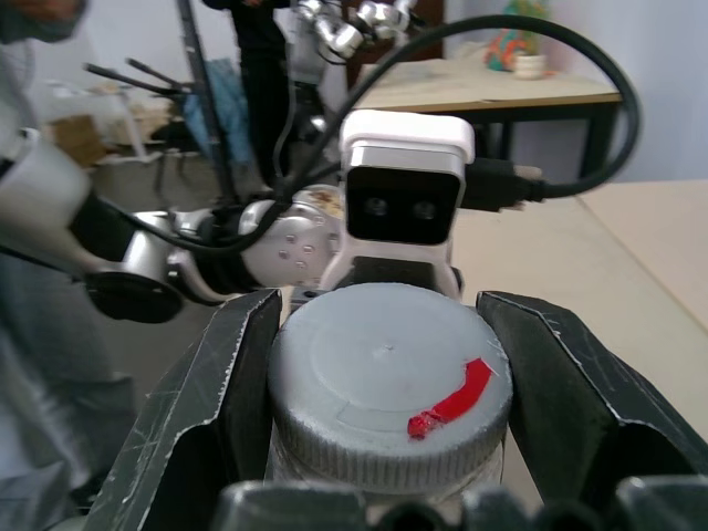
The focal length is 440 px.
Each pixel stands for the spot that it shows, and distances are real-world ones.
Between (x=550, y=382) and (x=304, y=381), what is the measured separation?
41 mm

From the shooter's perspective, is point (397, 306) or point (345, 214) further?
point (345, 214)

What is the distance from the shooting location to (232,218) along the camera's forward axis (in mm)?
282

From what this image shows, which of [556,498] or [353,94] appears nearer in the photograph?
[556,498]

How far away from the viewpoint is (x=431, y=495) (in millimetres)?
70

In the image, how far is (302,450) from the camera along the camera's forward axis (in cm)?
7.4

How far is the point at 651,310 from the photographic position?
1.255 ft

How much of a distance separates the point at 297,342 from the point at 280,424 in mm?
16

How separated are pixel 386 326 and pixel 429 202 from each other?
7.5cm

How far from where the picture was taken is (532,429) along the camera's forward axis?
7.7 cm

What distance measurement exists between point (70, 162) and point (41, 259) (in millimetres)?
63

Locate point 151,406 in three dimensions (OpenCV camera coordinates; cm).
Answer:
(-2.7, 2.0, 6.2)

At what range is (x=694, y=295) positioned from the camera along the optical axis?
394mm

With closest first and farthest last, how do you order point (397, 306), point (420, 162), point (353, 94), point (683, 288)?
point (397, 306) < point (420, 162) < point (353, 94) < point (683, 288)

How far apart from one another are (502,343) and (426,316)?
1.6 centimetres

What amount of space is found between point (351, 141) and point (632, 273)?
1.328 ft

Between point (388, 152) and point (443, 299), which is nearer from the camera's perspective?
point (443, 299)

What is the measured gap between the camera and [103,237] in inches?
10.77

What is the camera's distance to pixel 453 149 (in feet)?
0.485

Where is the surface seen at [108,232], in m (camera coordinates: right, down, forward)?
(-0.149, -0.020, 0.277)

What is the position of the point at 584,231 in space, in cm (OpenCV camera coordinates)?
(28.3, -3.9, 51.3)

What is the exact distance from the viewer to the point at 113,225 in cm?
28.0

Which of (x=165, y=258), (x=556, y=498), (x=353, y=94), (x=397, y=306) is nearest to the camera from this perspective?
(x=556, y=498)
